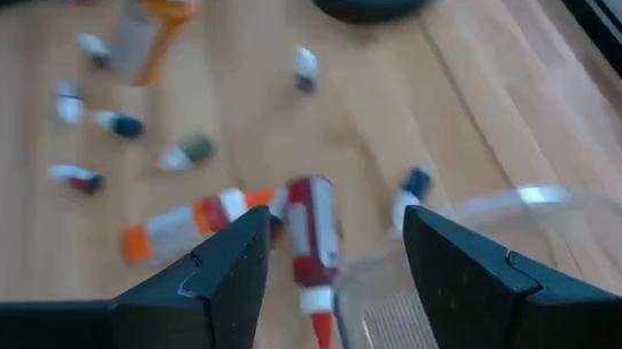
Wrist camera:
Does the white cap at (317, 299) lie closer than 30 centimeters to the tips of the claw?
Yes

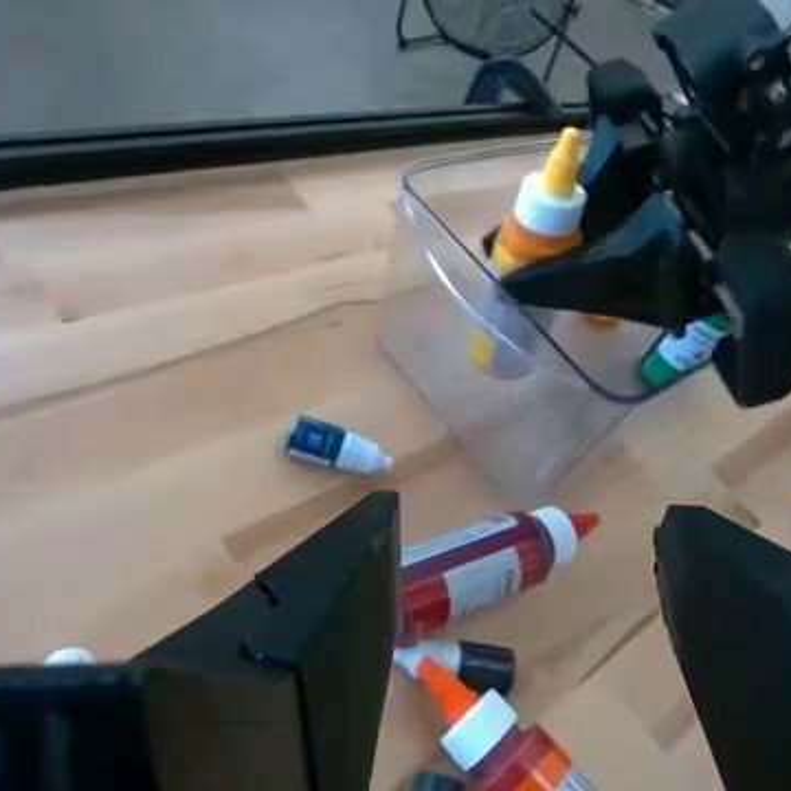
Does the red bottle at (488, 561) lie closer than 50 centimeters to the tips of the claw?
Yes

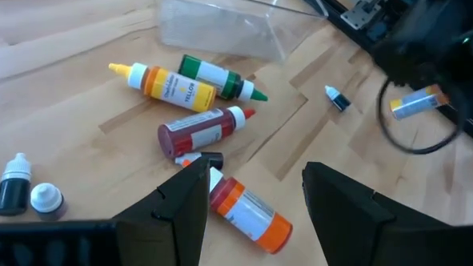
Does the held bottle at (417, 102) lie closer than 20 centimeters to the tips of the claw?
No

